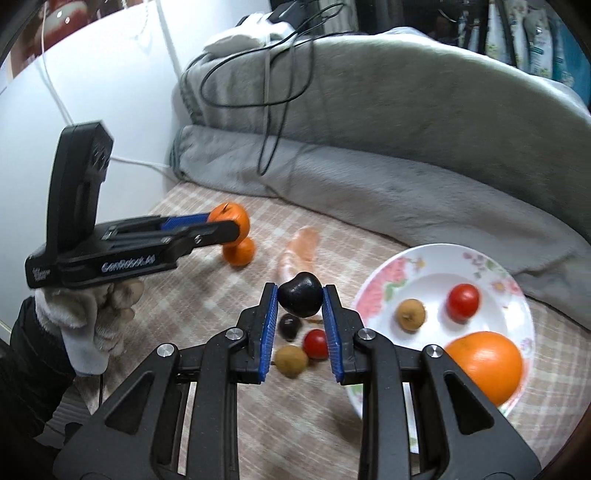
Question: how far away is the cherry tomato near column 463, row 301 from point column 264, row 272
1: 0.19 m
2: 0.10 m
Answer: 1

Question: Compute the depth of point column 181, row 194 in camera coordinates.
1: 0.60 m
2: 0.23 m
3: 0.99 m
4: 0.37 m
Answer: 4

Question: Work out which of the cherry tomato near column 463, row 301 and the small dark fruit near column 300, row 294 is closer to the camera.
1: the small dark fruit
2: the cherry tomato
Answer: 1

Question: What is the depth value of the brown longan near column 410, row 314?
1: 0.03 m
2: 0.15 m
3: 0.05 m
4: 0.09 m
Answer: 2

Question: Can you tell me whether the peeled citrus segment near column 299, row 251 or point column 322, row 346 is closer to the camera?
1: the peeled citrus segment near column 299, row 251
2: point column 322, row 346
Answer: 2

